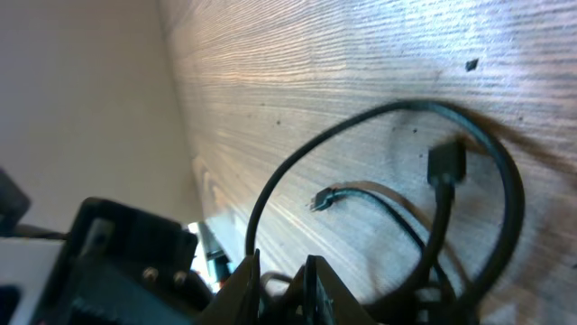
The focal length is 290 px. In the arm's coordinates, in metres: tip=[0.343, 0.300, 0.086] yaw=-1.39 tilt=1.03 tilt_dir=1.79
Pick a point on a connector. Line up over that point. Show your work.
Connector: pixel (321, 202)
Where the gripper would land: (443, 195)
Gap right in the image ≈ -0.103 m
Gap up in the image ≈ -0.070 m
Image right, in the arm's axes = (cos(yaw), sin(yaw)) = (cos(-1.39), sin(-1.39)) = (0.180, -0.984)
Image up, in the arm's axes = (-sin(yaw), cos(yaw)) = (0.984, 0.180)
Move = gap right × image right + gap up × image up = -0.103 × (0.180, -0.984) + (-0.070) × (0.984, 0.180) = (-0.087, 0.089) m
Goal = tip + move = (0.343, 0.300) + (-0.087, 0.089) = (0.256, 0.389) m
Length of the move = √((-0.087)² + 0.089²) = 0.124 m
Lined up before the move (within 0.02 m)? 0.124 ≥ 0.02, so no
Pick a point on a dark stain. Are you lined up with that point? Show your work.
Dark stain: pixel (471, 63)
Where the gripper would land: (443, 195)
Gap right in the image ≈ -0.010 m, after correcting for the viewing angle (in raw pixels, the point is right of the landing spot)
Gap up in the image ≈ 0.056 m
Image right, in the arm's axes = (cos(yaw), sin(yaw)) = (cos(-1.39), sin(-1.39)) = (0.180, -0.984)
Image up, in the arm's axes = (-sin(yaw), cos(yaw)) = (0.984, 0.180)
Move = gap right × image right + gap up × image up = -0.010 × (0.180, -0.984) + 0.056 × (0.984, 0.180) = (0.053, 0.020) m
Goal = tip + move = (0.343, 0.300) + (0.053, 0.020) = (0.396, 0.320) m
Length of the move = √(0.053² + 0.020²) = 0.057 m
Lined up (within 0.02 m)? 0.057 ≥ 0.02, so no
